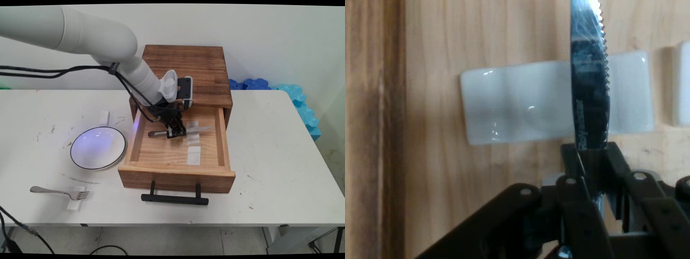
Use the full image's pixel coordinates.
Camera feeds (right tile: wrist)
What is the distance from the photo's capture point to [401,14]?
6.22 inches

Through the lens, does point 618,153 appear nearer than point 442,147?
Yes

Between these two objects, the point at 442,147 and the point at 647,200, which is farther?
the point at 442,147

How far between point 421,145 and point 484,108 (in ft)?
0.17

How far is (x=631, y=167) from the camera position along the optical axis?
0.23 metres

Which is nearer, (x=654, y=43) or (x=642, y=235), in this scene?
(x=642, y=235)

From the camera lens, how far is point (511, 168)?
0.792 ft

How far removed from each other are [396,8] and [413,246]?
0.15 m

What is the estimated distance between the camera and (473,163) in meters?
0.25

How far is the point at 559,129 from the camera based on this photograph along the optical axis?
0.729ft

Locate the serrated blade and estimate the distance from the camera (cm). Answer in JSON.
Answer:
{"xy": [586, 58], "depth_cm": 16.9}

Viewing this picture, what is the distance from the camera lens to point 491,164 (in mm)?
244

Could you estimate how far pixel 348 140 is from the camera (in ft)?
0.48

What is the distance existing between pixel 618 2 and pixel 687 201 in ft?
0.44

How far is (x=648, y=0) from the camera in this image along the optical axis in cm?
23.1

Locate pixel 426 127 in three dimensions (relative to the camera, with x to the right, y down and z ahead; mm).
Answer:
(-55, -1, 254)

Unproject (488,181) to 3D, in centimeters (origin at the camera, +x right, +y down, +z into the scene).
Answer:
(-1.7, 3.0, 24.4)

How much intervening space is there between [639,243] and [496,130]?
129mm
